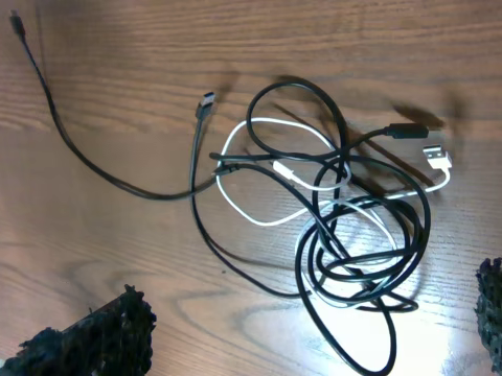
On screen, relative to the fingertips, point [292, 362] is lower.
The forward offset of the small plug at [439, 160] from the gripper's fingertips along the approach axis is 15.1 cm.
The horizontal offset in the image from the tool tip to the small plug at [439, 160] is 9.6 cm right.
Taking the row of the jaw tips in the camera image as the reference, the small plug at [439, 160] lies above it.
